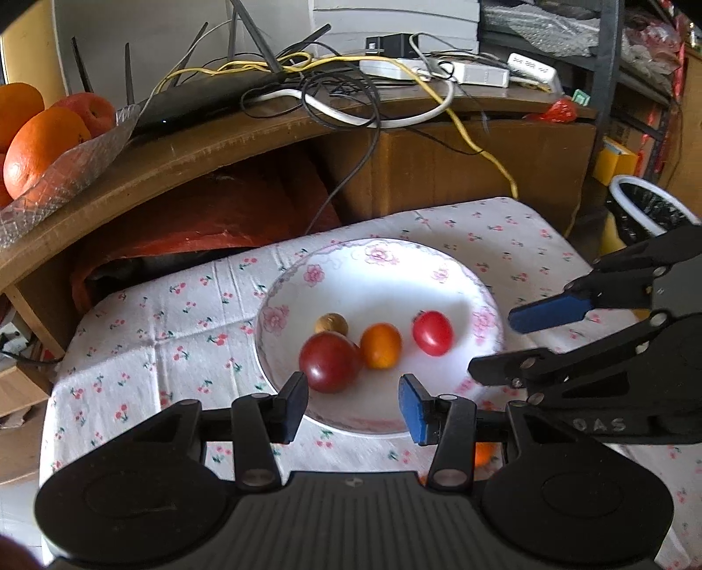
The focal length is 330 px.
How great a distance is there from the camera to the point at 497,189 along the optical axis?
395mm

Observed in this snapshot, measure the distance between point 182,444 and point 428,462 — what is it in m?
0.170

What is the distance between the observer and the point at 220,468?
0.188 metres

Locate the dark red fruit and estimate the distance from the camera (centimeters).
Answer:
[329,361], 20.3 centimeters

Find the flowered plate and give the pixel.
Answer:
(483, 303)

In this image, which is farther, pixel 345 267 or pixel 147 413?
pixel 345 267

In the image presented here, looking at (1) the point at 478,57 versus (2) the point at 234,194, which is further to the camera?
(1) the point at 478,57

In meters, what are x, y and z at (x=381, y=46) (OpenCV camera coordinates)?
(0.047, -0.416, 0.406)

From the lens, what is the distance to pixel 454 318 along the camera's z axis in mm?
258

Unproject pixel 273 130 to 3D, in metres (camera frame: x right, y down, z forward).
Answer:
(-0.064, -0.141, 0.234)

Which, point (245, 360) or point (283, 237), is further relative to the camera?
point (283, 237)

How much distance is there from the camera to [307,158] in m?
0.468

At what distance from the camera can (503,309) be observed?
274 mm

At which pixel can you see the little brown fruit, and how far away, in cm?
(331,323), 23.9 cm

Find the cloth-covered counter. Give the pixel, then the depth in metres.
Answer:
[154, 333], 0.268 metres

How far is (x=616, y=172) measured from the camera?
2.156 ft

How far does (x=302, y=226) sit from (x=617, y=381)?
366mm

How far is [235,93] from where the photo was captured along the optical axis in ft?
0.931

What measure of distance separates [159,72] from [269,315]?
483 millimetres

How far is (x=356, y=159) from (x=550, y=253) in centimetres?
26.0

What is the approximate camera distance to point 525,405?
0.300 feet
